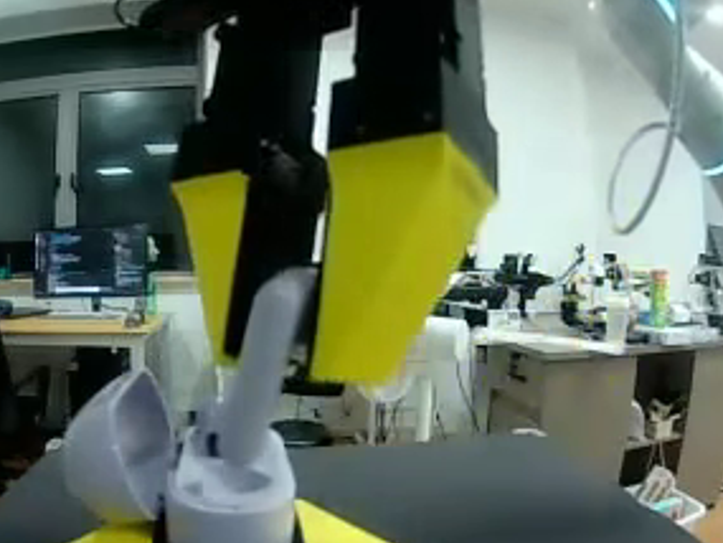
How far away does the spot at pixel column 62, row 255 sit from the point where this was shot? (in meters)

around 2.19 m

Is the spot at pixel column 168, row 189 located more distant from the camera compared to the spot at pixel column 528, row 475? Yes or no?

yes

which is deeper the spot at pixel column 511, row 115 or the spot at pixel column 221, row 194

the spot at pixel column 511, row 115

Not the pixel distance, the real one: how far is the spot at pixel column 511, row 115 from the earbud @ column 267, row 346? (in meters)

around 3.09 m

